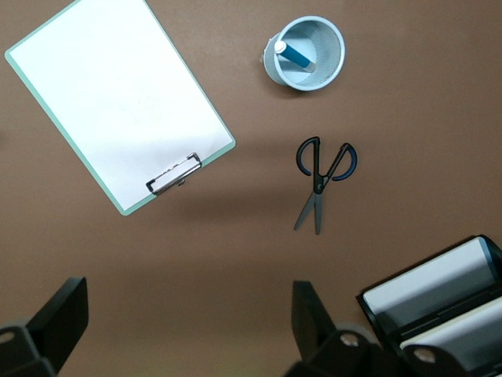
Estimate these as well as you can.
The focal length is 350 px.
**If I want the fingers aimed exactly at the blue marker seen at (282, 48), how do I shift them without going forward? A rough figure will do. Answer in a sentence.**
Relative to where the gripper currently aims, the blue marker seen at (282, 48) lies 4 inches to the right and 6 inches up.

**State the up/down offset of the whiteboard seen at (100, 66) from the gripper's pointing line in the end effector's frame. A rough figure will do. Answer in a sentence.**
In the eye-in-hand camera, the up/down gap between the gripper's aim and the whiteboard seen at (100, 66) is 6 inches up.

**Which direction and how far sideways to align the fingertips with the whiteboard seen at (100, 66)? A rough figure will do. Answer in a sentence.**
Lining my fingers up with the whiteboard seen at (100, 66) takes a sideways move of 6 inches to the left.

